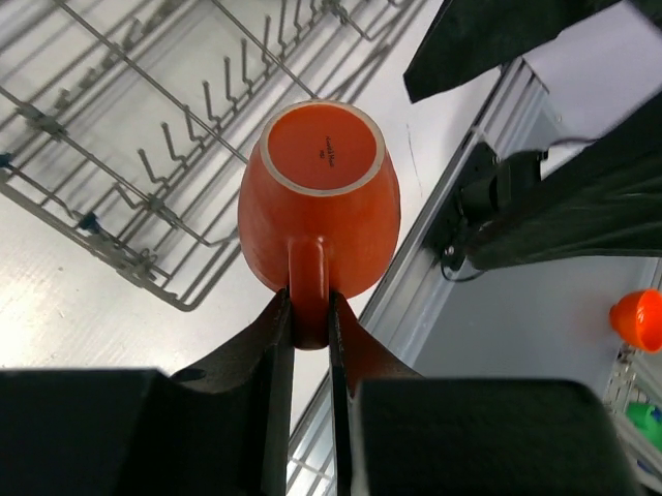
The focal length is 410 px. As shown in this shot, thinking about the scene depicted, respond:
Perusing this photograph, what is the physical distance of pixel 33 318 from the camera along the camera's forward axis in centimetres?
34.1

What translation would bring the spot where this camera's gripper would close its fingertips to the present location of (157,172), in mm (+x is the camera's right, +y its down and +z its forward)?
(-159, -93, 238)

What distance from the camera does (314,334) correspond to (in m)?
0.130

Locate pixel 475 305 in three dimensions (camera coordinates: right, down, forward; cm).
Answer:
(20.9, 7.9, 58.1)

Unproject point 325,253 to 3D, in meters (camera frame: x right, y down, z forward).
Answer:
(-0.001, 0.001, 0.127)

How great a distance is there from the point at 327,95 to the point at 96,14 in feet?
0.801

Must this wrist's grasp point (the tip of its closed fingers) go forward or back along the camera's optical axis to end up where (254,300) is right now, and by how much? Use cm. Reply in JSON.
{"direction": "forward", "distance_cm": 28.4}

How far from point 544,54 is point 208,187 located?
58.5 cm

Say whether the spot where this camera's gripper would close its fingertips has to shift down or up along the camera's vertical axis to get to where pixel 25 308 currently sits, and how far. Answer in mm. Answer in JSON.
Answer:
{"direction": "down", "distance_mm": 31}

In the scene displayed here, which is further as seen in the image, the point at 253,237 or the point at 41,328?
the point at 41,328

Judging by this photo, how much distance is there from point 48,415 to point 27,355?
0.391m

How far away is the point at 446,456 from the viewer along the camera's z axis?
0.098 ft

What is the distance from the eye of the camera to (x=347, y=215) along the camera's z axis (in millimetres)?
121

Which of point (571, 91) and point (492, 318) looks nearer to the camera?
point (492, 318)

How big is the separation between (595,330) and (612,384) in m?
0.112

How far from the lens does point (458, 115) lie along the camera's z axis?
23.39 inches

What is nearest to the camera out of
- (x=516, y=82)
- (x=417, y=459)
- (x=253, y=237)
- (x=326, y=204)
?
(x=417, y=459)

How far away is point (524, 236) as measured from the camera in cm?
10.0

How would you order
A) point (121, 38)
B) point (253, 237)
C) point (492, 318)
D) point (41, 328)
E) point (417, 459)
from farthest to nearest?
point (492, 318) > point (121, 38) > point (41, 328) > point (253, 237) > point (417, 459)

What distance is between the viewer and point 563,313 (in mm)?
677

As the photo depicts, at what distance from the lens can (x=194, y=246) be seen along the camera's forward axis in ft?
1.327

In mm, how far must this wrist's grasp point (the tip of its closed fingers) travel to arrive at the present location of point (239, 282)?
292

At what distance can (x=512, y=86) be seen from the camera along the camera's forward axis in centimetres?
65.1

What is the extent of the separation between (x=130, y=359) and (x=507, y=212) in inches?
14.69

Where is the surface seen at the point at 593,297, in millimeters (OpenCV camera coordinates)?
(474, 83, 721)

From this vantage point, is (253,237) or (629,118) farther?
(253,237)

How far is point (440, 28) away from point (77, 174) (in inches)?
13.63
